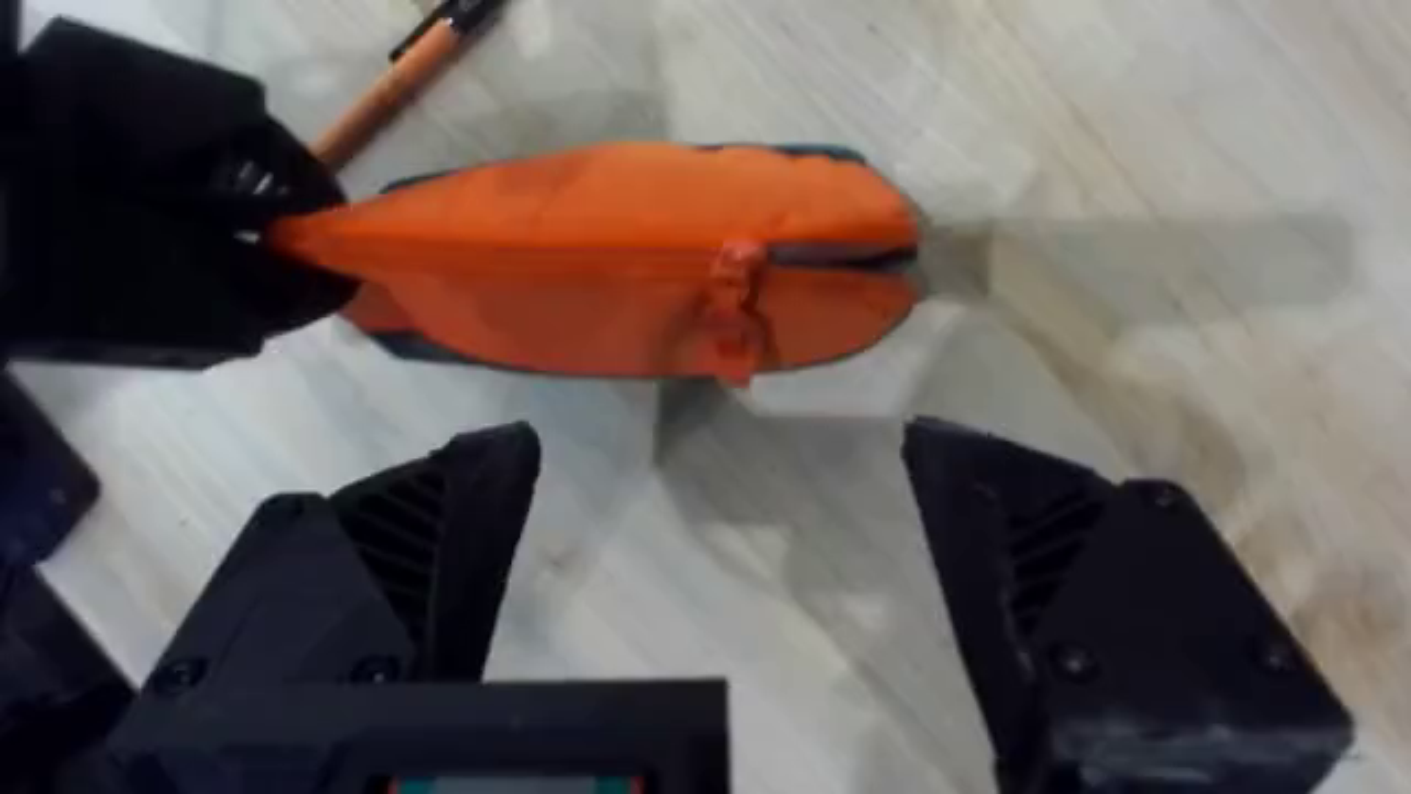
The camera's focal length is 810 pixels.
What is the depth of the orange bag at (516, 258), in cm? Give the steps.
True size ≈ 18.8 cm
Opposite edges: (285, 252), (880, 268)
Size in pixels = √((880 − 285)² + (268 − 252)²) = 595 px
Distance = focal length × true size / size in pixels = 810 × 18.8 / 595 = 25.6 cm
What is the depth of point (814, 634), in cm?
33.8
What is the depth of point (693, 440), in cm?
33.7
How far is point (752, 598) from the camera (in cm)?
34.2
